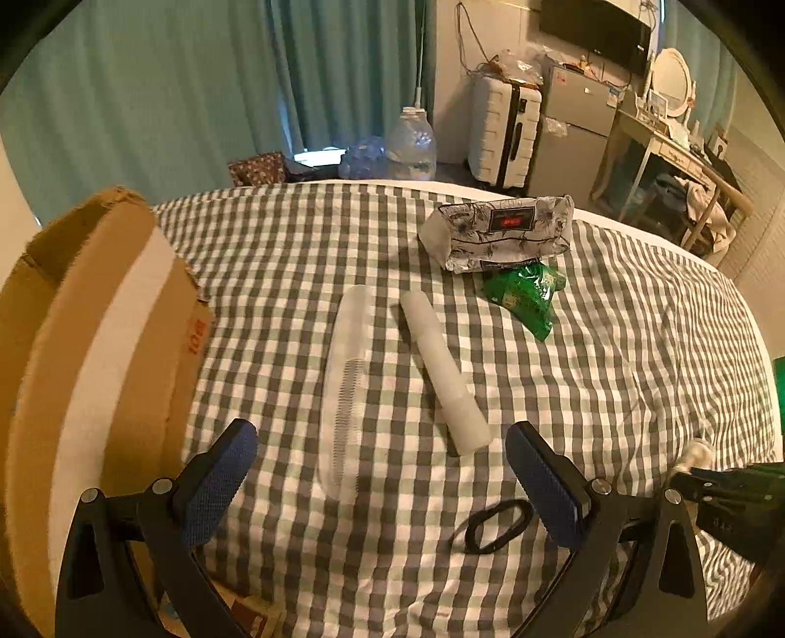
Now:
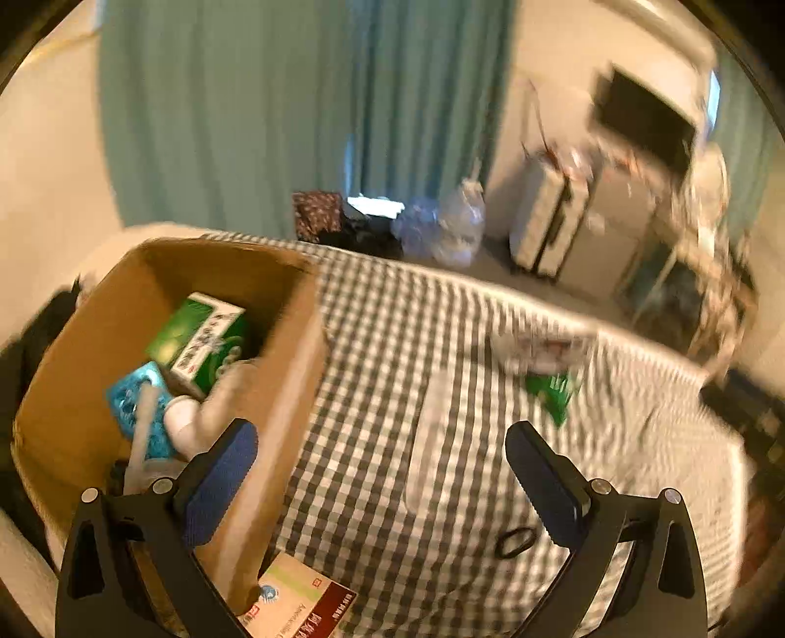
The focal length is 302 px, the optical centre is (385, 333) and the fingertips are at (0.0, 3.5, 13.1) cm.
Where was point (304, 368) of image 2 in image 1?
[144, 319]
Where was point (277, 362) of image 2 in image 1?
[74, 317]
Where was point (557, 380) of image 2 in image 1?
[527, 272]
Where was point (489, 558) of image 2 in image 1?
[460, 553]
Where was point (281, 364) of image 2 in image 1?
[84, 318]
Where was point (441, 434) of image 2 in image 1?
[362, 376]
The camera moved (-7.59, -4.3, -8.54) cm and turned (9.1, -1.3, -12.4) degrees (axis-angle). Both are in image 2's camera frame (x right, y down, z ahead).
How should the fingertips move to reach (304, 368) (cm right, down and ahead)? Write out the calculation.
Match in image 1: (144, 319)
Lens distortion: too large to triangulate
Estimated depth ≈ 22.9 cm
Right of the camera ≈ -6.3 cm
Down from the camera ≈ 2.7 cm
From the fingertips = (right, down, depth) - fingertips = (-6.3, 2.7, 22.9) - (0.0, 3.5, 13.1) = (-6.3, -0.8, 9.8) cm
Between the fingers? no
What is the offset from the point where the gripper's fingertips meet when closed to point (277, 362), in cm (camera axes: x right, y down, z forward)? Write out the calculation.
Match in image 1: (74, 317)
Lens distortion: too large to triangulate
Estimated depth ≈ 17.2 cm
Right of the camera ≈ -6.4 cm
Down from the camera ≈ 1.8 cm
From the fingertips = (right, down, depth) - fingertips = (-6.4, 1.8, 17.2) - (0.0, 3.5, 13.1) = (-6.4, -1.7, 4.1) cm
Between the fingers? no
